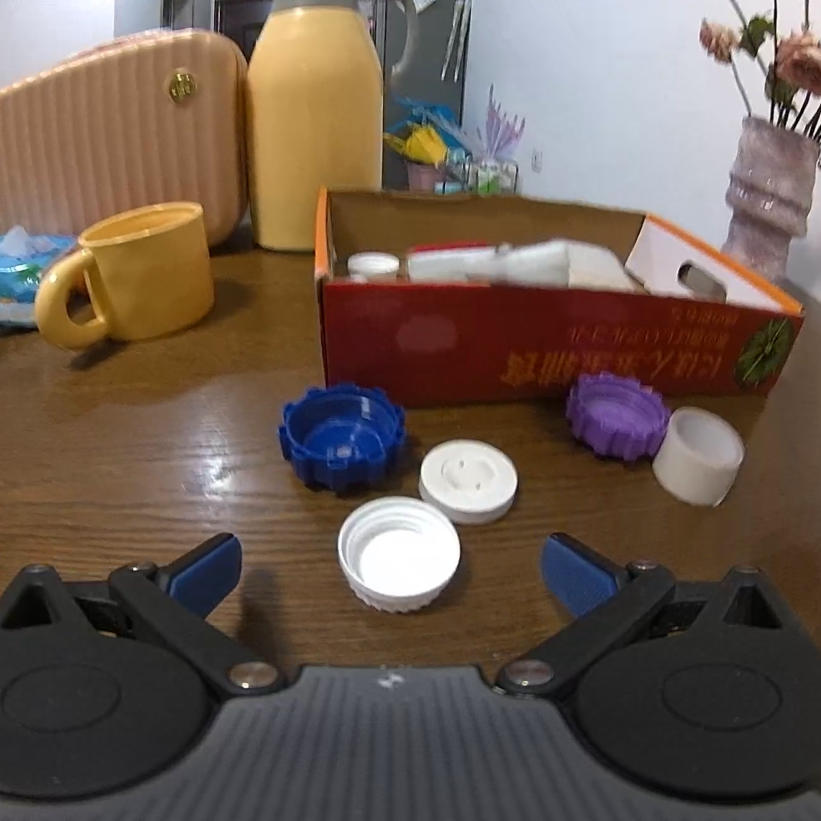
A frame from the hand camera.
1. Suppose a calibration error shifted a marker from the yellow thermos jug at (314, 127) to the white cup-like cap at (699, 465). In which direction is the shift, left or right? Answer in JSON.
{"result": "right"}
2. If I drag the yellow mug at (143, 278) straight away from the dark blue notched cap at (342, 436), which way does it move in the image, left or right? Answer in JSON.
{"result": "left"}
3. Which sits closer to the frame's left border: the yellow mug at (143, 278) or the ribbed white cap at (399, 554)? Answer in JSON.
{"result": "the yellow mug"}
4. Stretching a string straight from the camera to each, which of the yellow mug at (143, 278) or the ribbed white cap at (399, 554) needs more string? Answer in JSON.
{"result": "the yellow mug"}
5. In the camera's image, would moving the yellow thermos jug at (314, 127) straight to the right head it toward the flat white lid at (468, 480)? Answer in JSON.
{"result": "yes"}
